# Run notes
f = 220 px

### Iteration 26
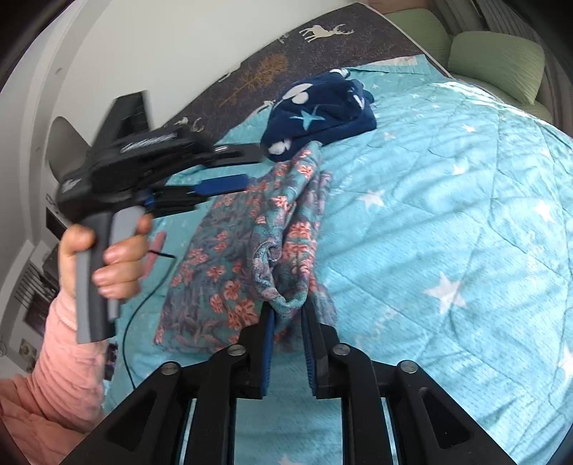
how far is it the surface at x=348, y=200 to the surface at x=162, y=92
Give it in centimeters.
~156.6 centimetres

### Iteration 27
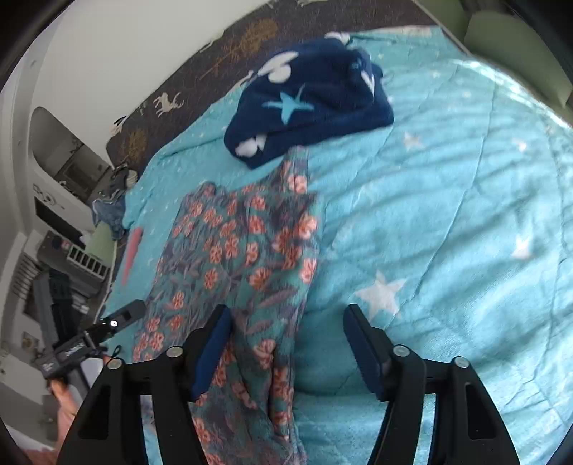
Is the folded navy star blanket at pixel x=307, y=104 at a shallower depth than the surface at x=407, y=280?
no
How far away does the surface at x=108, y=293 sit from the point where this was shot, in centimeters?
Somewhere near 89.4 centimetres.
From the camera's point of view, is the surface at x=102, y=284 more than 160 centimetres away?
yes
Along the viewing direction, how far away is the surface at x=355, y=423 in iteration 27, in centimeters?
It's roughly 8.5 centimetres from the lens.
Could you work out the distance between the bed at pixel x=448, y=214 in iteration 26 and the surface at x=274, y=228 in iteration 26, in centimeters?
The distance is about 14.3 centimetres.
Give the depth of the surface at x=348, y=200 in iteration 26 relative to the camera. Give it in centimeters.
The depth is 22.0 centimetres.
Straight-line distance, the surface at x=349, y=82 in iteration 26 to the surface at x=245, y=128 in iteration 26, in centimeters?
I'd say 64.6 centimetres.
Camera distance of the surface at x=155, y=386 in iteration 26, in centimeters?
About 5.3 centimetres from the camera.
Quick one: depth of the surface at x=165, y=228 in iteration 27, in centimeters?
Depth: 37.0 centimetres.
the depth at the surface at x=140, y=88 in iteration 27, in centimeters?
Looks like 84.4 centimetres.
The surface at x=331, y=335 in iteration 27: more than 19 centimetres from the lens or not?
no
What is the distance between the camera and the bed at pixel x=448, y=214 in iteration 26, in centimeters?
14.8 centimetres.
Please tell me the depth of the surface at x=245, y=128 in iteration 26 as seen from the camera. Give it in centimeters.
Somewhere near 81.1 centimetres.
